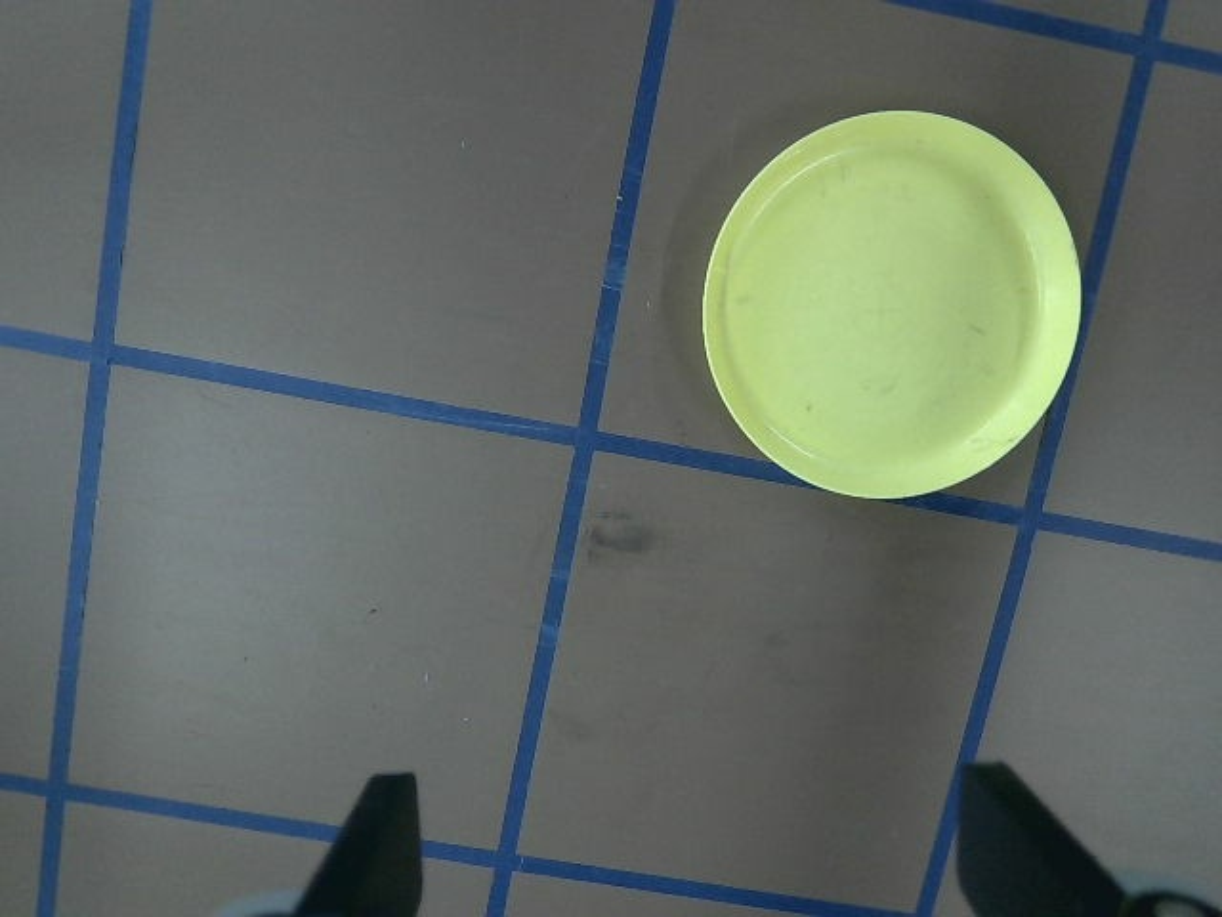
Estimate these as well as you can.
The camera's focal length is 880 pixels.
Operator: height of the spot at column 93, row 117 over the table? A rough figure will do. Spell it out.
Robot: Zero inches
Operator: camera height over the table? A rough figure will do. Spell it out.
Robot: Eighteen inches
